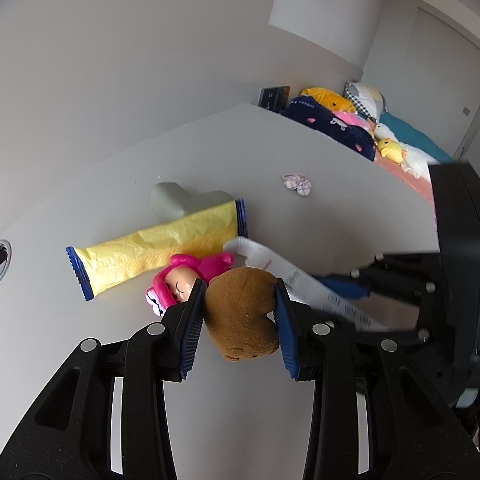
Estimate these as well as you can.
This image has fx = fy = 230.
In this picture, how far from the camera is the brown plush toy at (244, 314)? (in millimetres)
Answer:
The camera is 92 millimetres from the brown plush toy at (244, 314).
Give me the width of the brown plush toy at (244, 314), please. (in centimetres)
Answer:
I'd put it at 3.0 centimetres.
